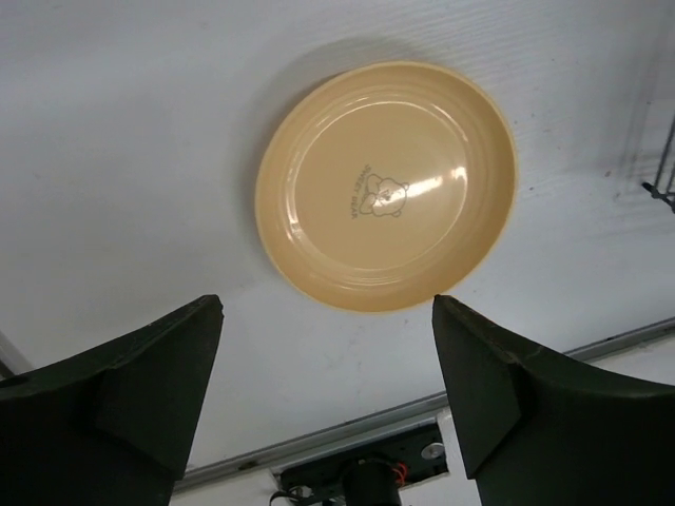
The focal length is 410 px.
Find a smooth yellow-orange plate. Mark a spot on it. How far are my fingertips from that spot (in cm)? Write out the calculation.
Where the fingertips would meet: pixel (324, 303), depth ≈ 14.9 cm
Smooth yellow-orange plate: pixel (385, 190), depth ≈ 32.2 cm
Forward = object depth − fingertip depth = 32.2 − 14.9 = 17.3 cm
Right of the fingertips ≈ 4.1 cm
Down from the fingertips ≈ -7.0 cm
Total distance = √(forward² + right² + down²) = √(17.3² + 4.1² + (-7.0)²) = 19.1 cm
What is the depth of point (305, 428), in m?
0.453
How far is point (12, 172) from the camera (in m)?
0.274
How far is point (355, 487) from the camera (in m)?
0.455
